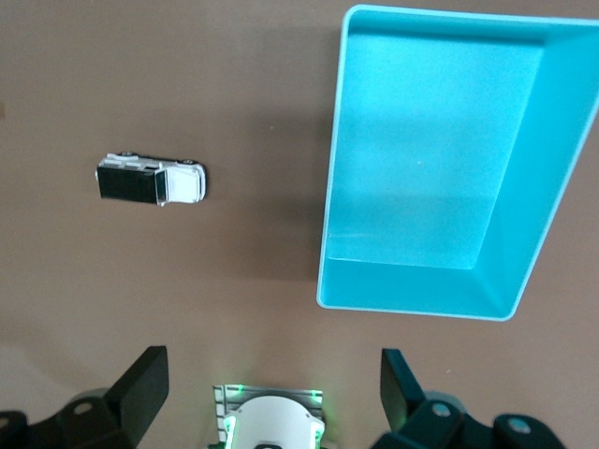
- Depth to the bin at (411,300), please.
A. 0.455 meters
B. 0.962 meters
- A. 0.455 meters
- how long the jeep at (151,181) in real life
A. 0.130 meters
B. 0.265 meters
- A. 0.130 meters
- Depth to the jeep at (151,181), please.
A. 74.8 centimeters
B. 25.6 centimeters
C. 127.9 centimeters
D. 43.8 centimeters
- D. 43.8 centimeters
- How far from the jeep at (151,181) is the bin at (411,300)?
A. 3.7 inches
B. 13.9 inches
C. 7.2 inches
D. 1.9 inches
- B. 13.9 inches
